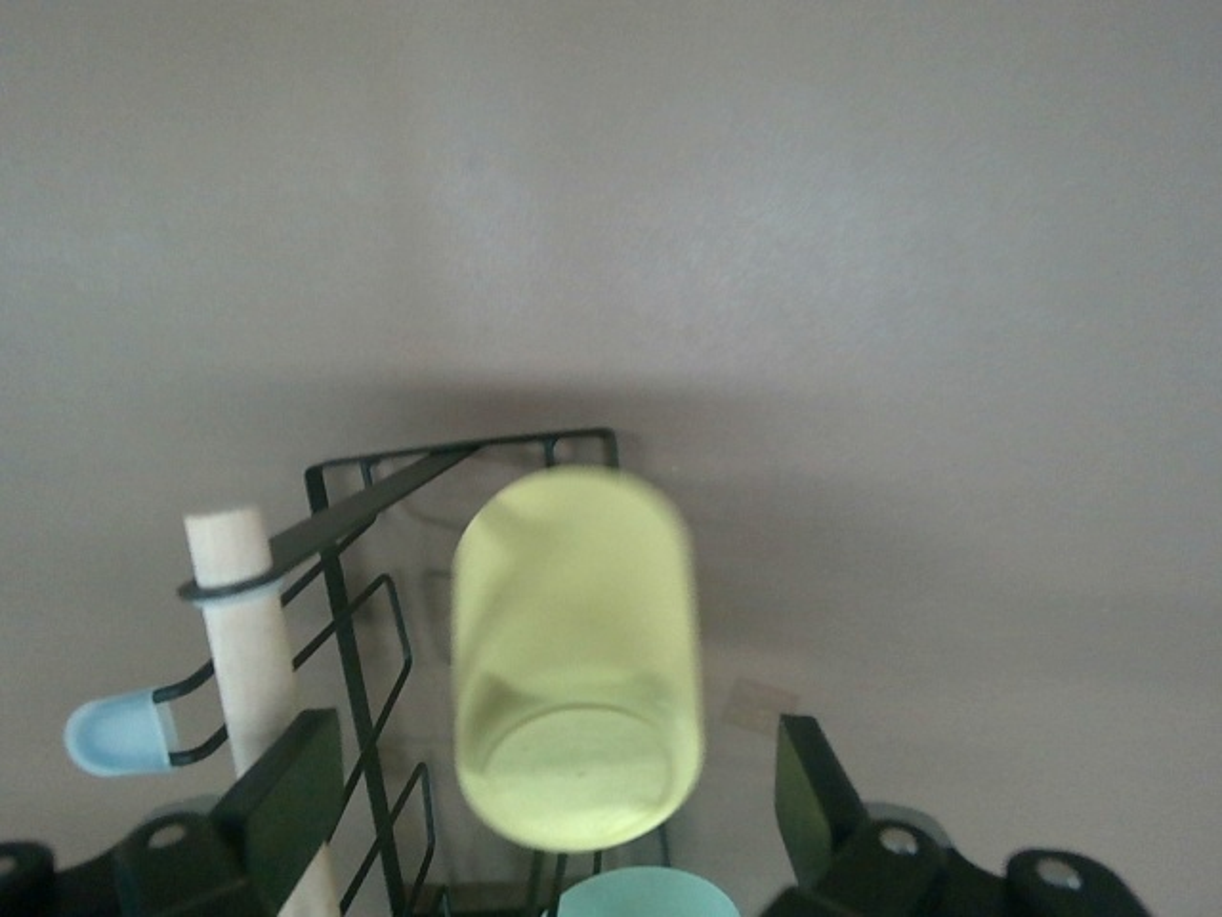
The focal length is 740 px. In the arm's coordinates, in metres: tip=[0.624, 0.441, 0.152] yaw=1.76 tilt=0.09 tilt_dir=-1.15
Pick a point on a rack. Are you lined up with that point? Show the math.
Rack: pixel (340, 608)
Going straight down, the gripper lands at: (567, 730)
Offset right in the picture ≈ -0.121 m
Offset up in the picture ≈ -0.025 m (as if seen from straight overhead; perspective puts the point's pixel above the landing spot)
Picture right, in the arm's axes = (cos(yaw), sin(yaw)) = (cos(1.76), sin(1.76)) = (-0.188, 0.982)
Picture up, in the arm's axes = (-sin(yaw), cos(yaw)) = (-0.982, -0.188)
Move = offset right · picture right + offset up · picture up = -0.121 · (-0.188, 0.982) + (-0.025) · (-0.982, -0.188) = (0.047, -0.114) m
Target = tip + move = (0.624, 0.441) + (0.047, -0.114) = (0.671, 0.327) m
Length of the move = √(0.047² + (-0.114)²) = 0.123 m
Lined up (within 0.02 m)? 0.123 ≥ 0.02, so no
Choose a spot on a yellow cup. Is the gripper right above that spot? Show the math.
Yellow cup: pixel (575, 669)
Going straight down, the gripper lands at: (567, 730)
Offset right in the picture ≈ 0.002 m
Offset up in the picture ≈ 0.012 m
Picture right, in the arm's axes = (cos(yaw), sin(yaw)) = (cos(1.76), sin(1.76)) = (-0.188, 0.982)
Picture up, in the arm's axes = (-sin(yaw), cos(yaw)) = (-0.982, -0.188)
Move = offset right · picture right + offset up · picture up = 0.002 · (-0.188, 0.982) + 0.012 · (-0.982, -0.188) = (-0.012, 0.000) m
Target = tip + move = (0.624, 0.441) + (-0.012, 0.000) = (0.612, 0.441) m
Length of the move = √((-0.012)² + 0.000²) = 0.012 m
Lined up (within 0.02 m)? 0.012 < 0.02, so yes
